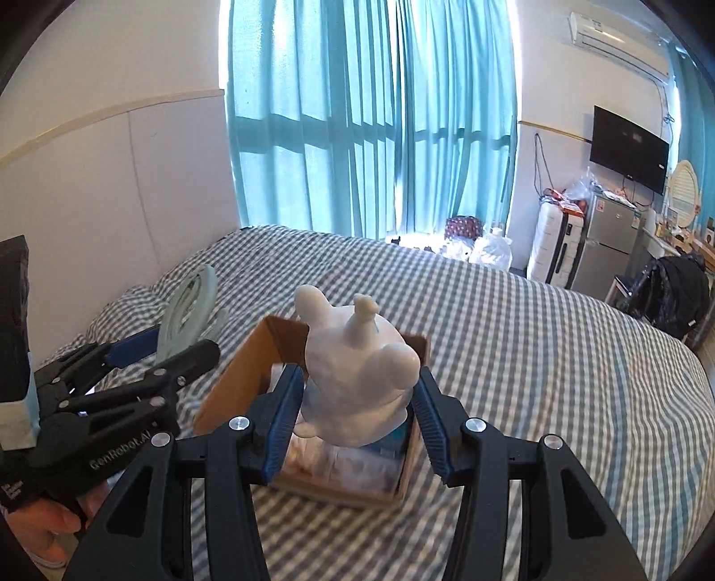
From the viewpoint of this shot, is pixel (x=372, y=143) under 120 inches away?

Yes

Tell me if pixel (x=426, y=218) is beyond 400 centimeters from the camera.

No

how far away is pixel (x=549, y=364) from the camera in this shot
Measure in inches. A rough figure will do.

~14 inches

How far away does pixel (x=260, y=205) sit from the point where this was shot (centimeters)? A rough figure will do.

~102 centimeters

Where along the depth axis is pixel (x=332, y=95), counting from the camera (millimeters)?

~1095 millimeters

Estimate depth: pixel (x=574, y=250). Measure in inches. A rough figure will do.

~51 inches

